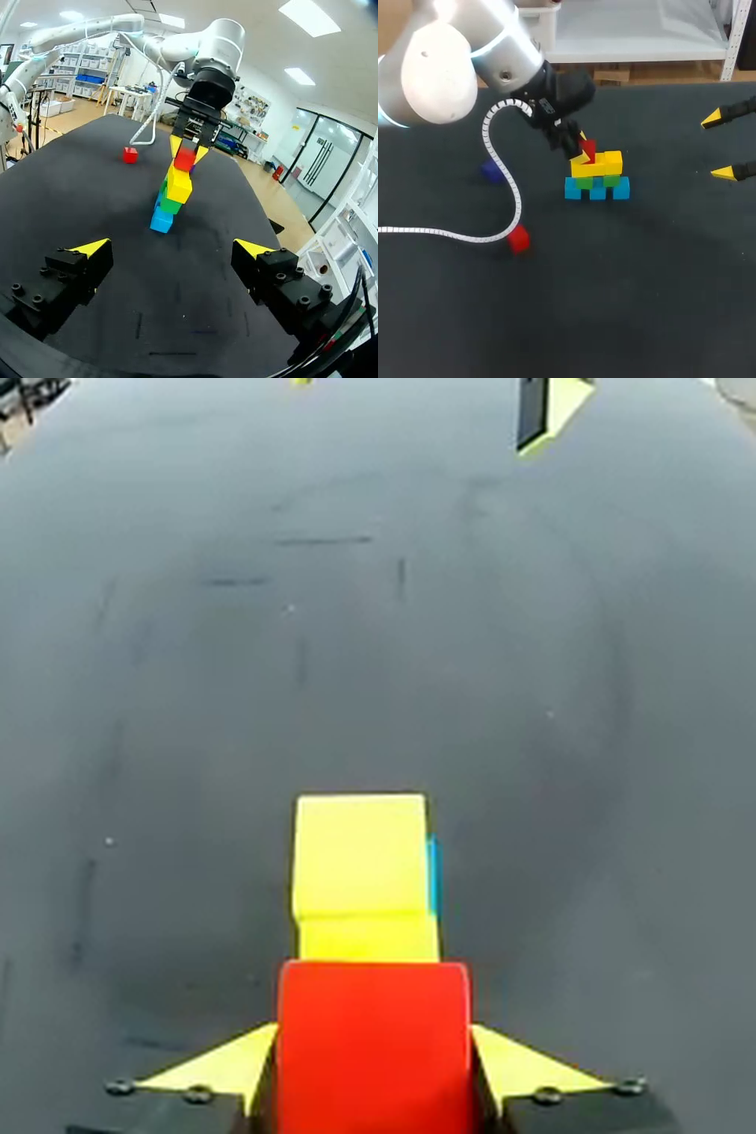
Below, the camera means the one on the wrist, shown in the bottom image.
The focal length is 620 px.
I want to know how far the yellow cube seen at (361,861) is from the camera.
The yellow cube seen at (361,861) sits about 5.5 inches away.
Who's closer to the camera, the red cube seen at (373,1052) or the point at (355,907)?
The red cube seen at (373,1052) is closest.
Please estimate how far the red cube seen at (373,1052) lies from the point at (340,1028).
Looks like 0.3 inches.
Which is further into the scene, the point at (583,491) or the point at (234,1014)?
The point at (583,491) is more distant.
Quick one: depth of the point at (340,1028)?
It's roughly 4.0 inches from the lens.
Am I right that the point at (488,503) is closer to the camera than the point at (255,1120), or not? Return a boolean.
False
How far away from the viewer does the point at (648,706) sit?
The point at (648,706) sits about 11.0 inches away.
